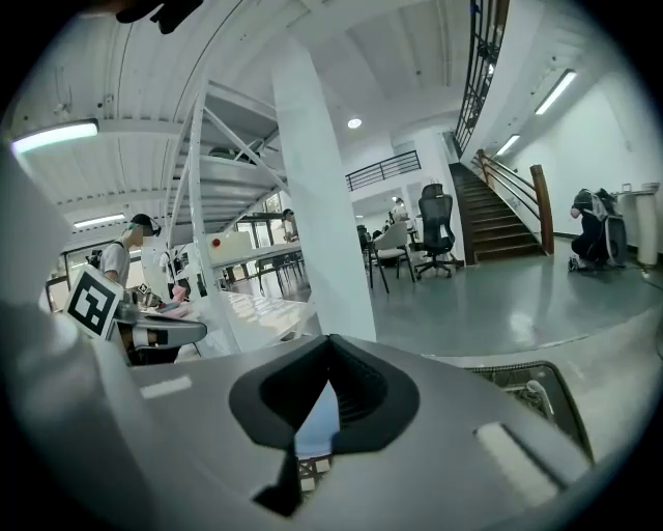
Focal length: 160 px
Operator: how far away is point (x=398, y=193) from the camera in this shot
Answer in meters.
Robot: 6.06 meters
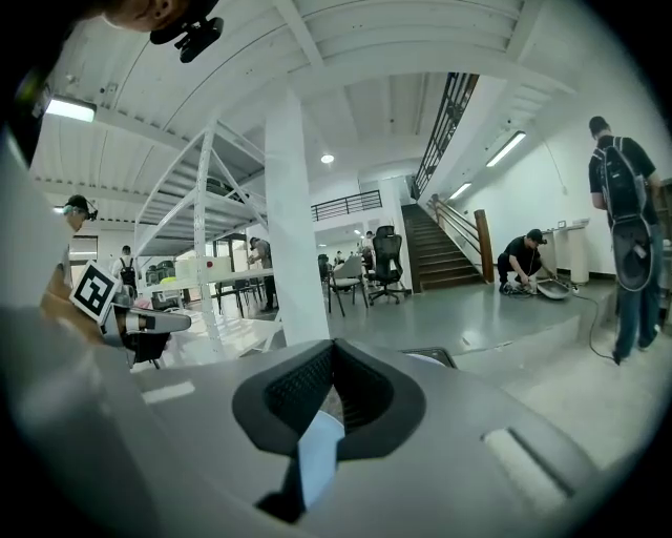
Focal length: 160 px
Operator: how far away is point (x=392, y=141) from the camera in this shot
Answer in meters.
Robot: 5.51 meters
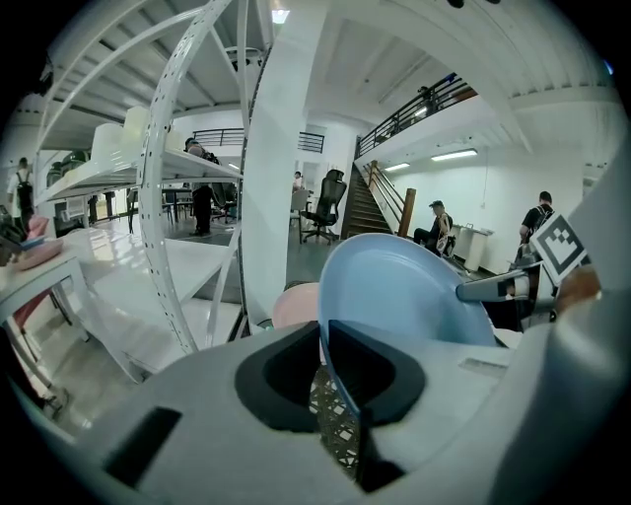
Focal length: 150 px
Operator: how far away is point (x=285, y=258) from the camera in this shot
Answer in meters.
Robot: 0.95 meters
